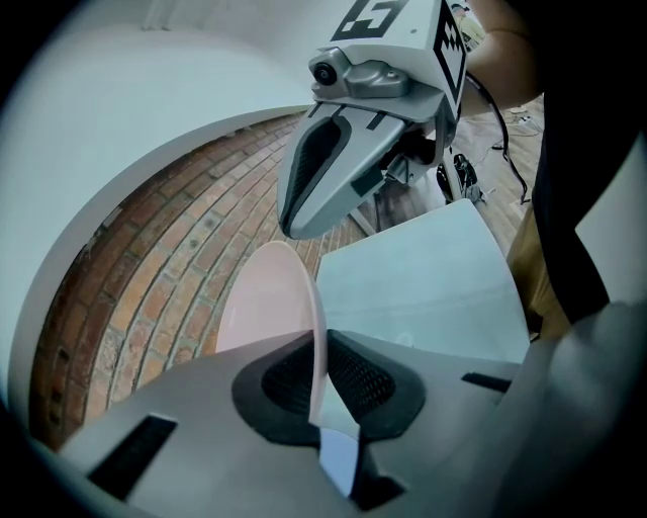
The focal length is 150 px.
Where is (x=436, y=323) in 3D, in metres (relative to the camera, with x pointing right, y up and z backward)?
(0.264, -0.156, -0.297)

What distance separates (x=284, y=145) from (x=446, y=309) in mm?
1310

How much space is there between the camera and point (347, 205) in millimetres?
109

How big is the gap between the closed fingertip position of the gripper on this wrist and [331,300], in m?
0.491

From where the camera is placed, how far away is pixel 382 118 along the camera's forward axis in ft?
0.238

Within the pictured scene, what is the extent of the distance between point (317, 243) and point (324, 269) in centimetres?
19.3

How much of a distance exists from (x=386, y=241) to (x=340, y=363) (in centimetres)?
53.3

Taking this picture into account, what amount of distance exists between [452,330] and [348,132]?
40.6 centimetres

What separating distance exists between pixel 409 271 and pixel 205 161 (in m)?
0.890

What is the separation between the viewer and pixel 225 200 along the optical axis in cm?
54.0

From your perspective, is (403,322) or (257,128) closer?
(403,322)

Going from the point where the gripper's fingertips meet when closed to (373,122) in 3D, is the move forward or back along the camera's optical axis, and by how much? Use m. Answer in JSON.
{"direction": "back", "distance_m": 0.034}

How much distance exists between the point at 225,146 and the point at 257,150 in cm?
20.1

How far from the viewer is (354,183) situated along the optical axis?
0.094 metres

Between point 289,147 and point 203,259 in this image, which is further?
point 203,259

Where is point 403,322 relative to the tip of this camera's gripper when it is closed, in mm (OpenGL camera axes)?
(200, -116, -244)

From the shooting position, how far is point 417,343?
11.90 inches

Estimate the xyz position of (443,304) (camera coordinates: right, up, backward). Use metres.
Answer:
(0.290, -0.114, -0.308)

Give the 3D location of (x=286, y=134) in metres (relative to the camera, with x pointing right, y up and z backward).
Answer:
(-0.306, 1.024, -1.063)

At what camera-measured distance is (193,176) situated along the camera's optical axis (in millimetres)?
450

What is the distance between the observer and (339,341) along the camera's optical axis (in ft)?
0.297

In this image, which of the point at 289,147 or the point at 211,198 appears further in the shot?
the point at 211,198

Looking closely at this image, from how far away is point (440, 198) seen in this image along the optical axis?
4.814ft

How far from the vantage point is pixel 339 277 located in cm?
63.0

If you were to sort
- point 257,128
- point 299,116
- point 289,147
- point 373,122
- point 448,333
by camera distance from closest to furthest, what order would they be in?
point 373,122
point 289,147
point 448,333
point 257,128
point 299,116

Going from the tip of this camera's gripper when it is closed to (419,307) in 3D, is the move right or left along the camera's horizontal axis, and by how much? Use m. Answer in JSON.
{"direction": "right", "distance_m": 0.238}

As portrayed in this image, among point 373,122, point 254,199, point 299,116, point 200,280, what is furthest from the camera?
point 299,116
